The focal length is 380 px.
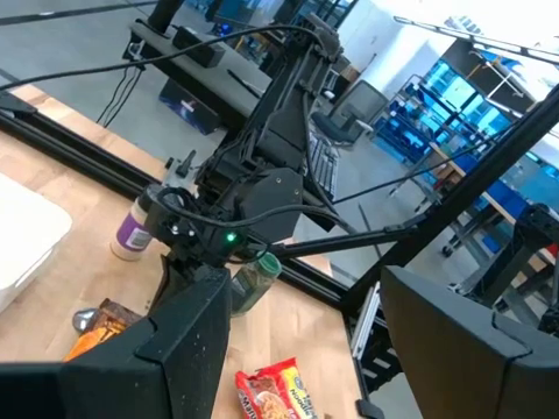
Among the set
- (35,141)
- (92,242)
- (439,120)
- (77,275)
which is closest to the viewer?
(77,275)

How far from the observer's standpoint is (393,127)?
4.987m

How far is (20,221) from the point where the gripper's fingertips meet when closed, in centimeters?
37.3

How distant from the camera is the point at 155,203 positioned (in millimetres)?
422

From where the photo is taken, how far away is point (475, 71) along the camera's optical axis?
4601mm

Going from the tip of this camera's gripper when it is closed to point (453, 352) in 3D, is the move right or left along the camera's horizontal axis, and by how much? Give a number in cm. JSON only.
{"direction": "right", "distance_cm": 2.6}

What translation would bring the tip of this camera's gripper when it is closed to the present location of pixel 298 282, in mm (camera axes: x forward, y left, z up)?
(640, -31, -124)

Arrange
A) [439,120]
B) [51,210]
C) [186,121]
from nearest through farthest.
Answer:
[51,210]
[186,121]
[439,120]

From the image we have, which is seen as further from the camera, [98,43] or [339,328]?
[98,43]

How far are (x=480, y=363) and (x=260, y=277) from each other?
48.6 centimetres

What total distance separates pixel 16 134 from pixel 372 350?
79.4cm

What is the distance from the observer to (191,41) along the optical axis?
3.168 ft

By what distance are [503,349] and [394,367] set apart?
0.893 metres

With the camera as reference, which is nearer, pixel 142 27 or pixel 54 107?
pixel 54 107

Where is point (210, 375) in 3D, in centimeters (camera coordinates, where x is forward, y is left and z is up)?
(8.3, 1.5, -3.7)

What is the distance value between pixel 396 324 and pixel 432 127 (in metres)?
5.266

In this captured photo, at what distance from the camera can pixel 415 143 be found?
16.316 feet

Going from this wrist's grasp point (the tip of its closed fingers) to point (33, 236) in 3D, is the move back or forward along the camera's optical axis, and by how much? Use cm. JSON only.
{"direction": "forward", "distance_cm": 25.6}

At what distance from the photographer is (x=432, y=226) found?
0.689m

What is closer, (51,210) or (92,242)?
(51,210)

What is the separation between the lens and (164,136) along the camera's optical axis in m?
2.871

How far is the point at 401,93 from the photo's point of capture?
15.920 feet

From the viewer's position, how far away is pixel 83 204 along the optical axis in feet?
1.824

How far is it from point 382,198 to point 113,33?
369.9 cm

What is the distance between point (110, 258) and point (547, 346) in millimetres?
531

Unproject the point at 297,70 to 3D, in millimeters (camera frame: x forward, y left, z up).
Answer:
(472, -22, 173)

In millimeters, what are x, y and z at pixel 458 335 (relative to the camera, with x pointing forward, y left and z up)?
(70, -33, -24)
